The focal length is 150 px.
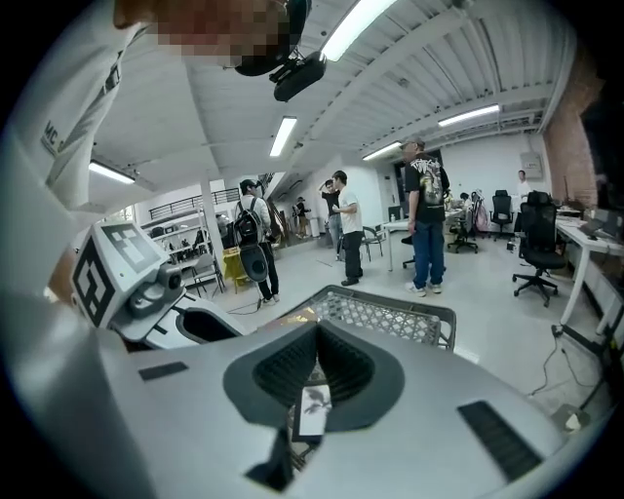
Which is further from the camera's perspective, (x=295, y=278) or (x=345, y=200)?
(x=295, y=278)

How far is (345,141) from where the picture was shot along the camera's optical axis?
10.740 ft

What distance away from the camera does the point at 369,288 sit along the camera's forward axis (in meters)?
1.875

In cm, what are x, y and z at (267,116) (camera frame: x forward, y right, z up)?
(186.9, -81.4, 213.9)

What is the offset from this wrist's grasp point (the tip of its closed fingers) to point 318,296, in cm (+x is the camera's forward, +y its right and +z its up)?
(61.0, 1.1, -19.2)

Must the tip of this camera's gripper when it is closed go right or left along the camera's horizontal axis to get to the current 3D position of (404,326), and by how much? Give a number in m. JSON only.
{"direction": "right", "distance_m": 0.298}

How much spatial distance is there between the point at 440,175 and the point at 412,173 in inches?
12.84

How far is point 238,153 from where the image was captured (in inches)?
109.27

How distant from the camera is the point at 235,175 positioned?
3481 millimetres

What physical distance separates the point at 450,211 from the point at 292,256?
163.79 inches

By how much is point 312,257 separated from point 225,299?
225.9 centimetres

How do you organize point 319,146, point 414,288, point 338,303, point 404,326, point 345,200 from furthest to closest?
1. point 319,146
2. point 345,200
3. point 414,288
4. point 338,303
5. point 404,326

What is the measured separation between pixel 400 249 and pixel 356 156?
3075 mm

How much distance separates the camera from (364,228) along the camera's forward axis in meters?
3.127

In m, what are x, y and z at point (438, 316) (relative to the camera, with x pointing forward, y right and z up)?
(0.407, 0.424, -0.241)

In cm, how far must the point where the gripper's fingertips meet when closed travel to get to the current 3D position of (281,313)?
183.3

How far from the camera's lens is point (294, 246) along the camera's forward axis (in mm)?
4415

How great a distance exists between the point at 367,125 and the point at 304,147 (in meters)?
1.458

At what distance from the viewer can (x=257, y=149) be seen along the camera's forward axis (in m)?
2.873

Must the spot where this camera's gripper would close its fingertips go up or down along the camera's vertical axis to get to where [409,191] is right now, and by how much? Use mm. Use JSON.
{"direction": "up", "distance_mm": 589}

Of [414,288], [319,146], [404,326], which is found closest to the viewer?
[404,326]

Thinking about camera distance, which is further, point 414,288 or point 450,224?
point 450,224

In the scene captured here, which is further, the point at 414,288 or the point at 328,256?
the point at 328,256

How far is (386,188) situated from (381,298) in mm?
5093

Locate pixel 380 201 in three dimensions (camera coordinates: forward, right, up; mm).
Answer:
(4567, 2088, 1542)

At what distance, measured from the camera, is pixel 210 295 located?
7.695 ft

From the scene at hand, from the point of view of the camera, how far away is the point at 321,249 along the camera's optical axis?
4.597 m
